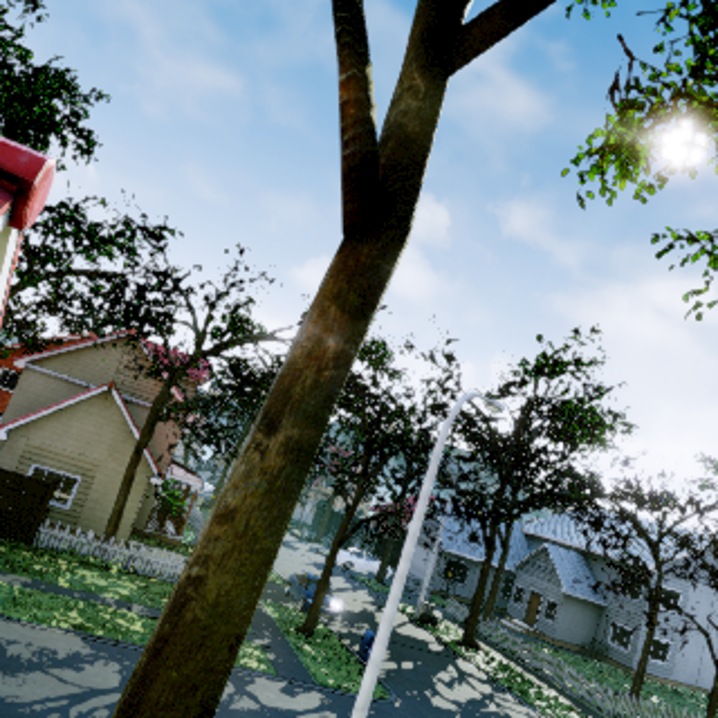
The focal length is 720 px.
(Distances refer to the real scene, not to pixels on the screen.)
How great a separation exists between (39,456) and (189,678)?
2567 centimetres

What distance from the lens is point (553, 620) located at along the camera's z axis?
4587 cm

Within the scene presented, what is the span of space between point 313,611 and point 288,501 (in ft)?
66.7

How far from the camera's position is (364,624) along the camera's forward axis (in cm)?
3395

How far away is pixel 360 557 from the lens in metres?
53.9

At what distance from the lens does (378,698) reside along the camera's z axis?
74.2ft

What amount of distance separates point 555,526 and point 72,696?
1785 inches

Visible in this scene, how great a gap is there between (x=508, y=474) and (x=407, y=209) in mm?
29493

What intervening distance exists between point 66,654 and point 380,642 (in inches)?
348

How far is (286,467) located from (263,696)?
13193mm

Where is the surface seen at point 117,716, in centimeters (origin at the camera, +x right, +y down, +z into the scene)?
(-265, 396, 835)

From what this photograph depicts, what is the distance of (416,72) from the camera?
10.1 m

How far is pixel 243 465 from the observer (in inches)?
351

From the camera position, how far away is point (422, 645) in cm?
3351

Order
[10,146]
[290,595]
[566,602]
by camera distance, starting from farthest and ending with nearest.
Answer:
[566,602] → [290,595] → [10,146]

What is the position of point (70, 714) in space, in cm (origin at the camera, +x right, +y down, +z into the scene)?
(-567, 703, 1499)

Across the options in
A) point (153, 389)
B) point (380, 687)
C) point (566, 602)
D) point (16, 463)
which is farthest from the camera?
point (566, 602)

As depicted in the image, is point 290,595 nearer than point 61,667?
No

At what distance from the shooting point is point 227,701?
1842 cm

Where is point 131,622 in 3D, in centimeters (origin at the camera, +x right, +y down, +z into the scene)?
(-672, 782, 2229)

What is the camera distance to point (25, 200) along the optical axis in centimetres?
315

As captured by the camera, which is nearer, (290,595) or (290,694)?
(290,694)
